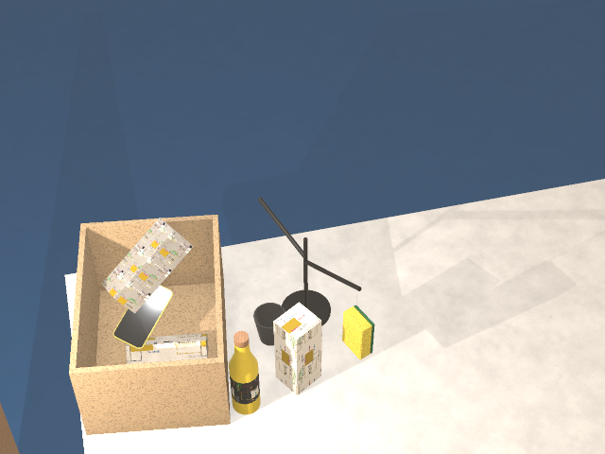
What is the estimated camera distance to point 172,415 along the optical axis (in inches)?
86.91

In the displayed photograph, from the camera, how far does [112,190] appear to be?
3808mm

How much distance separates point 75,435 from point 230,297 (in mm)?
919

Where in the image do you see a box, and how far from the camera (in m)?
(169, 349), 2.281 m

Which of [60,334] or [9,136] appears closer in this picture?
[60,334]

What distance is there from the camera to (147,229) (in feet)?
7.739

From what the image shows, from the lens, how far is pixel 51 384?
324.2 cm

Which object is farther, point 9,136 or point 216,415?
point 9,136

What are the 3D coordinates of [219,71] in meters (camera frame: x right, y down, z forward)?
(-0.329, -0.618, 4.263)

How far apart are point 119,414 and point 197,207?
5.324ft

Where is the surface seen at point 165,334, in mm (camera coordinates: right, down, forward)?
(-307, 241, 2408)

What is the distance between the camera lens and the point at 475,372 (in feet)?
7.662

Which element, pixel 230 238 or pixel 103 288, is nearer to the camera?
pixel 103 288

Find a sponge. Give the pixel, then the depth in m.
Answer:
[357,332], 2.180 m

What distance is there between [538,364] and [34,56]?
8.987 ft

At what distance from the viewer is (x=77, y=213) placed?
3733mm

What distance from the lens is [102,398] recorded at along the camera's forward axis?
2143 mm

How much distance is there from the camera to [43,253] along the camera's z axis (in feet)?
11.834

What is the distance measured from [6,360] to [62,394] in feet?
0.760
